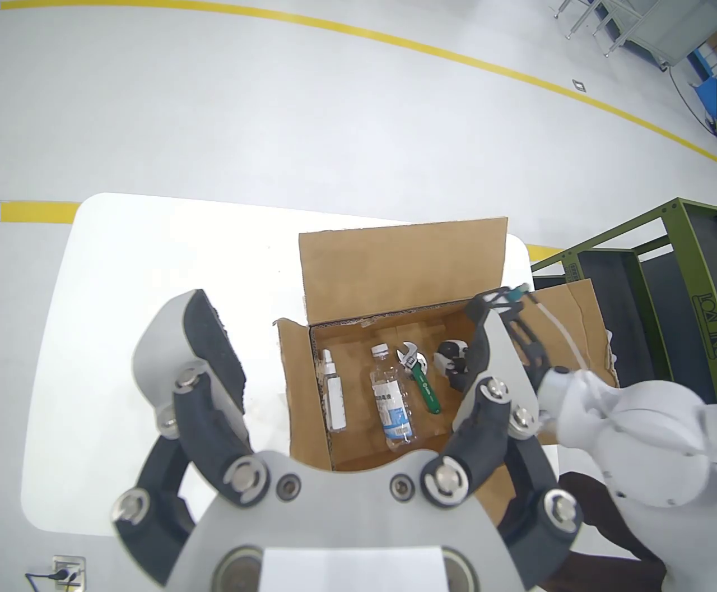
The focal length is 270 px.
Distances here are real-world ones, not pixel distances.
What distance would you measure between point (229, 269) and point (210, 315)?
0.450 meters

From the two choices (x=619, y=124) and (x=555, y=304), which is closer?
(x=555, y=304)

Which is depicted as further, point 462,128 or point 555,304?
point 462,128

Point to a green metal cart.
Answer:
(643, 253)

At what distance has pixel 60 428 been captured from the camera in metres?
0.395

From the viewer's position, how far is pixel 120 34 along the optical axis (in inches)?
50.32

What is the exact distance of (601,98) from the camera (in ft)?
6.980

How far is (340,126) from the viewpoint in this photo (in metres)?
1.429

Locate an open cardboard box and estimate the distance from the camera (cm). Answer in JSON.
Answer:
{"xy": [404, 269], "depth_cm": 36.1}

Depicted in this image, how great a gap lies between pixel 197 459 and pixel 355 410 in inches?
17.86

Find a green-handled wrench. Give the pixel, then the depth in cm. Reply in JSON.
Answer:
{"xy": [424, 387], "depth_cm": 50.2}

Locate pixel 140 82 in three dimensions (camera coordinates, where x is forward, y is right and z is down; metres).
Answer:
(1.237, -1.050, -1.083)

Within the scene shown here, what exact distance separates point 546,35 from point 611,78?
79.5cm

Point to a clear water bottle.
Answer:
(392, 403)

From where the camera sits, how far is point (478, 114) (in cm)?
169.3

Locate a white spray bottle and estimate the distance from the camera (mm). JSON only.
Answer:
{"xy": [335, 392], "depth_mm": 462}

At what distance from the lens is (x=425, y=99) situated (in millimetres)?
1623

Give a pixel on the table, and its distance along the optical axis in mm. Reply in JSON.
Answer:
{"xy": [139, 253], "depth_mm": 488}

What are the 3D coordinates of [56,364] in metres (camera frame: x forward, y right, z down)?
(0.415, -0.494, 0.112)

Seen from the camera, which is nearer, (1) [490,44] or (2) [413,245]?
(2) [413,245]

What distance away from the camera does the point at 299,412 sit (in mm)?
246

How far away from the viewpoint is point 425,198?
142.7 centimetres

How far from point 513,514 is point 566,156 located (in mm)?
2498
